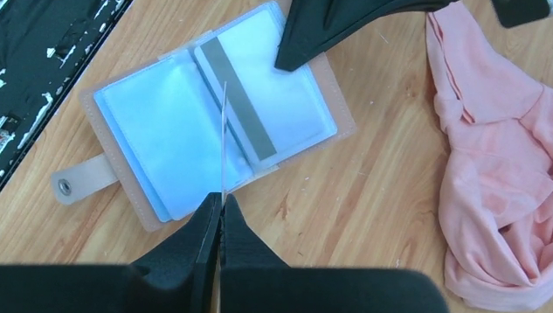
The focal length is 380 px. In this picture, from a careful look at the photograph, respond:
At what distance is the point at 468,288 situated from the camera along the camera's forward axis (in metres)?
0.42

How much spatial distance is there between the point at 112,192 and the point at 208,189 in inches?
3.40

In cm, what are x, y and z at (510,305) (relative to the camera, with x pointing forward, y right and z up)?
(42.5, 24.6, -15.8)

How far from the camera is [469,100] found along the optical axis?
434 mm

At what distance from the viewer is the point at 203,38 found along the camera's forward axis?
0.24 meters

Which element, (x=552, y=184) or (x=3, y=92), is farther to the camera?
(x=552, y=184)

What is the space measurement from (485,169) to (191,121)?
0.33 m

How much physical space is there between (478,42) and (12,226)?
1.622ft

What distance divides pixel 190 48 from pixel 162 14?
0.08 m

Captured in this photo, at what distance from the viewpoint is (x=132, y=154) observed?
0.23 meters

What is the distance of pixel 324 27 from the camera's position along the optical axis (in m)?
0.23

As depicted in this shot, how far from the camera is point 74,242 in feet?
0.87

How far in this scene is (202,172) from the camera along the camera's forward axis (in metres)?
0.24

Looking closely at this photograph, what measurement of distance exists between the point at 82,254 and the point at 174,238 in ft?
0.70

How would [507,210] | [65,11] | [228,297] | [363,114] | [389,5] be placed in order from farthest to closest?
[507,210]
[363,114]
[65,11]
[389,5]
[228,297]

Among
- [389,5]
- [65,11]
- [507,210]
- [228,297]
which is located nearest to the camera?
[228,297]

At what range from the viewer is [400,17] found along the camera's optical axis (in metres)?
0.41

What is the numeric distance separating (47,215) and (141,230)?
0.07 metres

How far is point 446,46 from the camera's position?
43.2cm

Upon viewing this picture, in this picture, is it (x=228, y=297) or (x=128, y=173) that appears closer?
(x=228, y=297)

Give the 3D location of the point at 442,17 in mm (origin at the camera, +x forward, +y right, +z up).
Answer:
(430, 180, 152)

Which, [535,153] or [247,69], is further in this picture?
[535,153]

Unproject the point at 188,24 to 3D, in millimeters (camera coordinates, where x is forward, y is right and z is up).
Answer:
(305, -73, 110)
